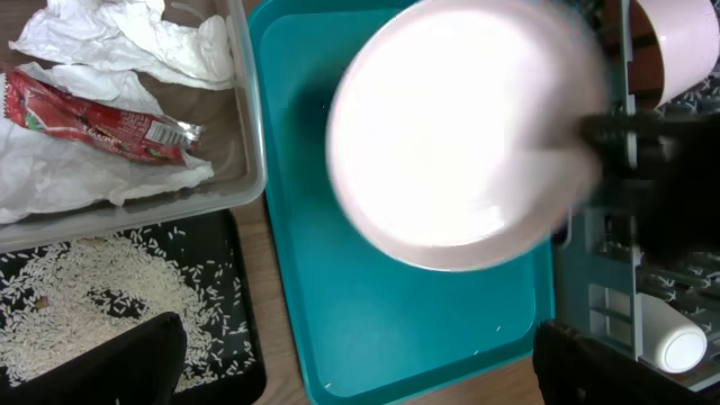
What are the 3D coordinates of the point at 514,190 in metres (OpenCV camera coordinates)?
(0.106, -0.009, 0.250)

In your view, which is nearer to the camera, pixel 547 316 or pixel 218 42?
pixel 218 42

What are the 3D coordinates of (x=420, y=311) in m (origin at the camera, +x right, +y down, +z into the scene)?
(0.064, 0.116, 0.394)

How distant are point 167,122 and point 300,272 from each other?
0.176 metres

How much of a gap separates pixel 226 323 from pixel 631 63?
0.433 metres

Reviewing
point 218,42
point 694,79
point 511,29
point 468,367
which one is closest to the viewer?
point 511,29

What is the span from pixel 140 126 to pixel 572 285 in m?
0.457

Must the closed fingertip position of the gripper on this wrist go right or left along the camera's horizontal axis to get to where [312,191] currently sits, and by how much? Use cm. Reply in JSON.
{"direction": "left", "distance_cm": 4.5}

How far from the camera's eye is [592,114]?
24.1 centimetres

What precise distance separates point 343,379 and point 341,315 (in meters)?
0.070

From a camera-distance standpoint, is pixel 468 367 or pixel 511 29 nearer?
pixel 511 29

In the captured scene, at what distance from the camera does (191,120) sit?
0.311 meters

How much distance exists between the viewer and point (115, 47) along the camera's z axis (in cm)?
27.9

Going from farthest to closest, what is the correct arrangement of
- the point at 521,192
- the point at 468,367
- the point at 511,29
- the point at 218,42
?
1. the point at 468,367
2. the point at 218,42
3. the point at 521,192
4. the point at 511,29

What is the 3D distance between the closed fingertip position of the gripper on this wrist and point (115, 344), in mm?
54

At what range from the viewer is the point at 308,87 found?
33.7 centimetres

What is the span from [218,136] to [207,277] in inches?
5.00

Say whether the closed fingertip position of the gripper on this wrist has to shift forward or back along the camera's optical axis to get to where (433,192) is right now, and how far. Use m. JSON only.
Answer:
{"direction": "forward", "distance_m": 0.146}

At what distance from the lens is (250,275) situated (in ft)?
1.122

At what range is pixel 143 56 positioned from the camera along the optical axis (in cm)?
28.7

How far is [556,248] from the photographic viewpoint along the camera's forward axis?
1.390 ft

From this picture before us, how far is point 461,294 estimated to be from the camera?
407 millimetres

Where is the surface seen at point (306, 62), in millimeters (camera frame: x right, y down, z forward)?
(-50, -129, 334)

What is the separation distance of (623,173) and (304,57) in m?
0.268

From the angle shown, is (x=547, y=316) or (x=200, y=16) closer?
(x=200, y=16)

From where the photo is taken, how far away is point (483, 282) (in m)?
0.413

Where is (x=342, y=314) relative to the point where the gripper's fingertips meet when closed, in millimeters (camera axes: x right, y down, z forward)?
(-18, 78, 274)
